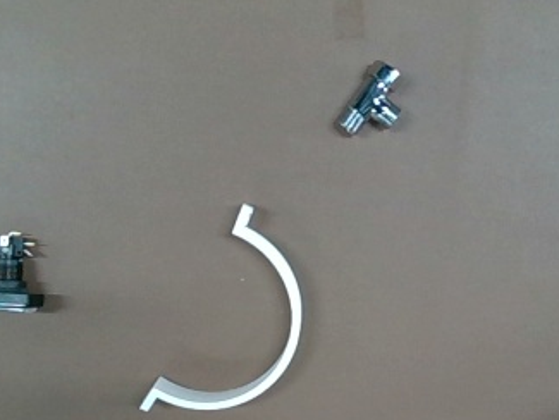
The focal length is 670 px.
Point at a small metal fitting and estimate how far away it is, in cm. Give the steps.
Location: (368, 102)
Endpoints: (358, 93), (397, 117)
Apparent size = √((397 - 358)² + (117 - 93)²) = 46 px
Actual size ≈ 3.7 cm
Depth = focal length · actual size / apparent size = 670 · 3.7 / 46 = 53.9 cm
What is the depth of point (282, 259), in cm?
54.7
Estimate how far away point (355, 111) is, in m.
0.526
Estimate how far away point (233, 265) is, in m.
0.562
